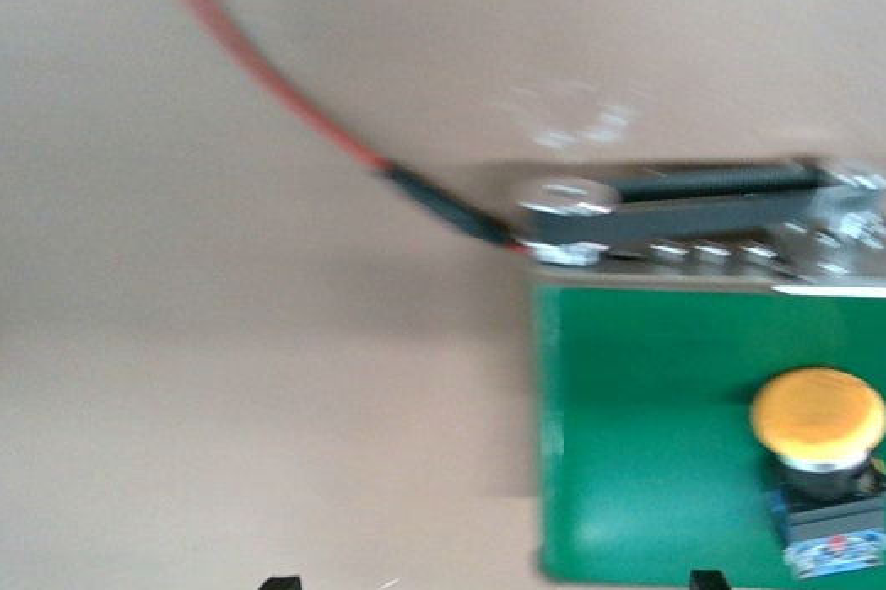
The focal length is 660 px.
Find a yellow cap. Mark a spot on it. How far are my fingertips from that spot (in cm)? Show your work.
Where the fingertips would meet: at (500, 588), depth ≈ 16.4 cm
Yellow cap: at (815, 413), depth ≈ 22.0 cm
Forward = object depth - fingertip depth = 22.0 - 16.4 = 5.6 cm
Right of the fingertips ≈ 10.3 cm
Down from the fingertips ≈ -3.8 cm
Distance = √(forward² + right² + down²) = √(5.6² + 10.3² + (-3.8)²) = 12.3 cm
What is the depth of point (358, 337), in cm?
30.9
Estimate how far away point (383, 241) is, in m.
0.281
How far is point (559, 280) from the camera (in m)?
0.212
